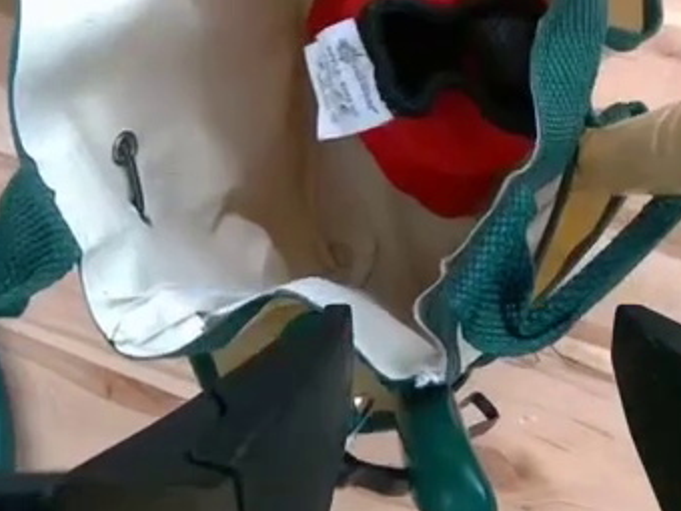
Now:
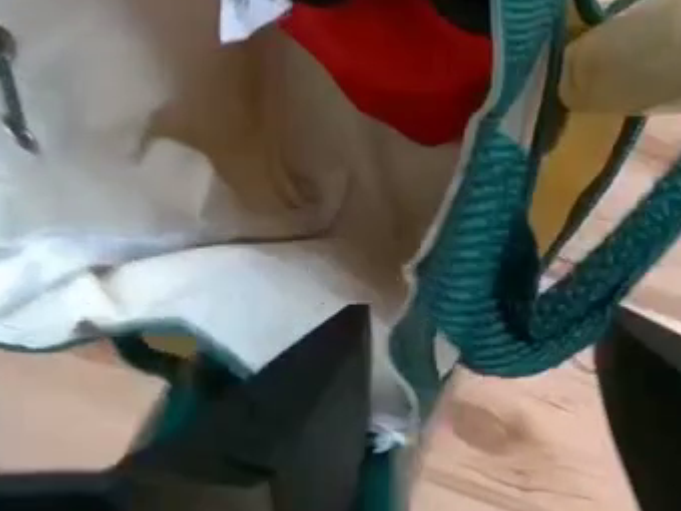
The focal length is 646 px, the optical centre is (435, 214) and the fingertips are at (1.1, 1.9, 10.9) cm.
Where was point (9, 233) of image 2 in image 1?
[142, 286]
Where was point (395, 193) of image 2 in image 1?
[414, 258]
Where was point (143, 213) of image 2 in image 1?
[219, 272]
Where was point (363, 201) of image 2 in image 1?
[387, 265]
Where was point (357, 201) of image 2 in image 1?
[382, 265]
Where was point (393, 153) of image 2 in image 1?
[414, 227]
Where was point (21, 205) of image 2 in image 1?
[148, 265]
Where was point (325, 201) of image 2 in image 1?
[355, 266]
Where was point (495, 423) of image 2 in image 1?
[505, 463]
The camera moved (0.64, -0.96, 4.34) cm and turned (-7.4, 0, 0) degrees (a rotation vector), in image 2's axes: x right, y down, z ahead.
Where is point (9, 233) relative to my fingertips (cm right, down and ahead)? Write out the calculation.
Same point in image 1: (142, 286)
Lens distortion: small
Without the rotation = (142, 286) rotated by (7.4, 0, 0) degrees = (144, 202)
Parallax in x = 144 − 9 = 135 px
Pixels from centre = 144 − 435 = -291 px
Depth = (focal length × move right − pixels from centre × move ahead) / parallax = (646 × 0.64 − (-291) × 4.34) / 135 = (413.44 − (-1262.94)) / 135 = 1676.38 / 135 = 12.4 cm
Right of the camera = (x − centre x) × depth / focal length = (9 − 435) × 12.4 / 646 = -8.2 cm
Down from the camera = (y − centre y) × depth / focal length = (233 − 214) × 12.4 / 646 = 0.4 cm
From the fingertips = (right, down, depth) − fingertips = (-8.2, 0.4, 12.4) − (1.1, 1.9, 10.9) = (-9.3, -1.5, 1.5) cm
If I closed now, would that point be between the fingertips? no
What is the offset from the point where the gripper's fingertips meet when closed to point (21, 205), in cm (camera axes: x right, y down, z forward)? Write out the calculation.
Same point in image 1: (148, 265)
Lens distortion: small
Without the rotation = (148, 265) rotated by (7.4, 0, 0) degrees = (149, 181)
Parallax in x = 149 − 21 = 128 px
Pixels from centre = 149 − 435 = -286 px
Depth = (focal length × move right − pixels from centre × move ahead) / parallax = (646 × 0.64 − (-286) × 4.34) / 128 = (413.44 − (-1241.24)) / 128 = 1654.68 / 128 = 12.9 cm
Right of the camera = (x − centre x) × depth / focal length = (21 − 435) × 12.9 / 646 = -8.3 cm
Down from the camera = (y − centre y) × depth / focal length = (205 − 214) × 12.9 / 646 = -0.2 cm
From the fingertips = (right, down, depth) − fingertips = (-8.3, -0.2, 12.9) − (1.1, 1.9, 10.9) = (-9.4, -2.1, 2.0) cm
If I closed now, would that point be between the fingertips? no
